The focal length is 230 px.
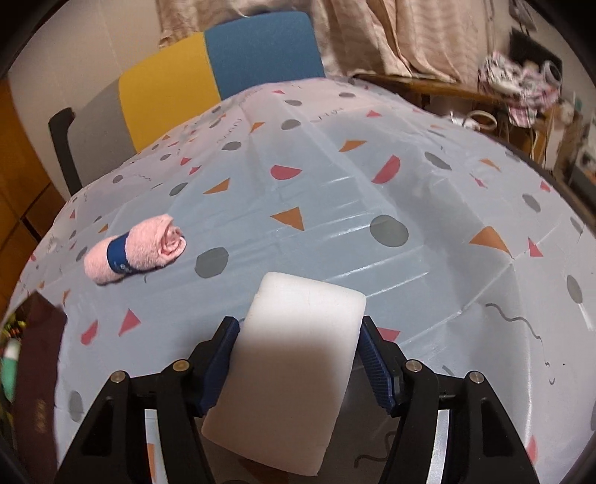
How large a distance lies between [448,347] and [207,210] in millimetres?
236

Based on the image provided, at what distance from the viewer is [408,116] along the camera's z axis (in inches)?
12.12

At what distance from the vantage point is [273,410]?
0.264 feet

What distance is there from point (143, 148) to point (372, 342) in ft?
3.127

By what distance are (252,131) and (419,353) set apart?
0.347 metres

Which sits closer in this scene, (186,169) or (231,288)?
(231,288)

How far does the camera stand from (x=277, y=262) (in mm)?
163

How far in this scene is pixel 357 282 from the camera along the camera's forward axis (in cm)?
14.1

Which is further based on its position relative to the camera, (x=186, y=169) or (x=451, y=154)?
(x=186, y=169)

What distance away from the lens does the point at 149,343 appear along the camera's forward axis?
0.136m

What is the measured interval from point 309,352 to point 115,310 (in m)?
0.185

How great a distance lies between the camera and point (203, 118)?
526 millimetres

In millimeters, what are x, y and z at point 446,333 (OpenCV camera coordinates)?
(85, 42, 104)

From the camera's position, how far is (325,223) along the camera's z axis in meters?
0.176

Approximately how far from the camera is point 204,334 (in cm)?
13.7

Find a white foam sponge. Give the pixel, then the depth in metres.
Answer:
[294, 372], 0.090 metres

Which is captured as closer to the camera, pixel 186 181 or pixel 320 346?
pixel 320 346

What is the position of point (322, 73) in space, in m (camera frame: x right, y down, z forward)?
(0.093, -0.658, 0.606)

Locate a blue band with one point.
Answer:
(118,253)
